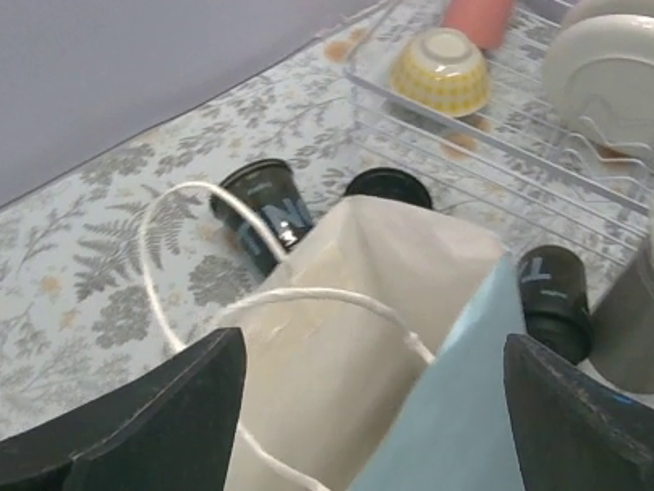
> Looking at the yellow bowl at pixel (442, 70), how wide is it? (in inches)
4 inches
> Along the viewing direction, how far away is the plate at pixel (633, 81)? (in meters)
0.61 meters
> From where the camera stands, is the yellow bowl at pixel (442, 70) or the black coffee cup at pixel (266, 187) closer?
the black coffee cup
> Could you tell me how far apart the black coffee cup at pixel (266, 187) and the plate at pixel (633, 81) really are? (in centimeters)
37 centimeters
